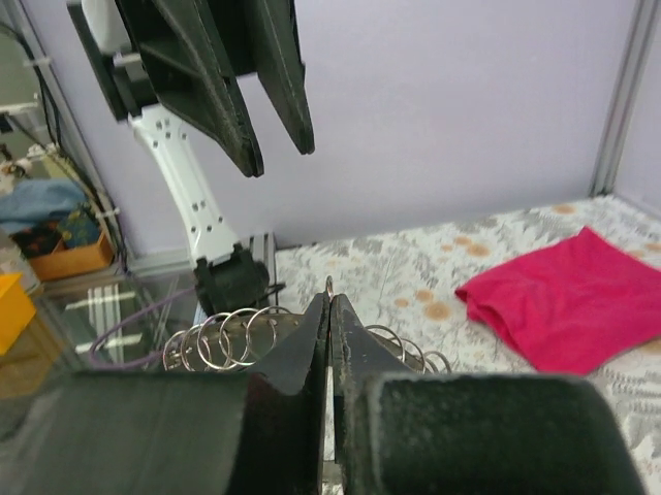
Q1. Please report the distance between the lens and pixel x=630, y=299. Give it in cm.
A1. 54.6 centimeters

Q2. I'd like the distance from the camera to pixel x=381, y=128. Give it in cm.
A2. 76.3 centimeters

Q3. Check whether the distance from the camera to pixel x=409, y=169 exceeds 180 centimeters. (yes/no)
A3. no

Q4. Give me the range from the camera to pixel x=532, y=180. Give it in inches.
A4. 34.2 inches

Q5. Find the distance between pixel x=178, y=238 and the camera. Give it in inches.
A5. 32.4 inches

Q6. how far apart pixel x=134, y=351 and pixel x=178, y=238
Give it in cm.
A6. 28.7 centimeters

